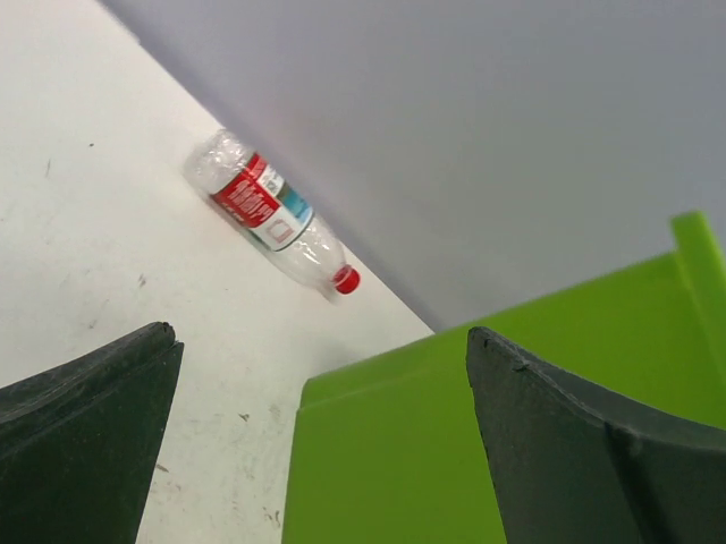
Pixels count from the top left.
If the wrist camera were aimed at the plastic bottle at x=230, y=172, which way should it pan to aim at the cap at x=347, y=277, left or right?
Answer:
right
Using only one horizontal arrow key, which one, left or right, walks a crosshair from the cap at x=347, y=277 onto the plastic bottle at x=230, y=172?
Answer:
left
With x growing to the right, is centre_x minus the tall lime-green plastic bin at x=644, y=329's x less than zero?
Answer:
yes
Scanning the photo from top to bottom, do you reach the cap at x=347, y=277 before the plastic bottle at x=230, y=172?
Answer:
no
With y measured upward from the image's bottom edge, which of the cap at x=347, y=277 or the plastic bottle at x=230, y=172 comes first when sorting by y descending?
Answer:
the plastic bottle
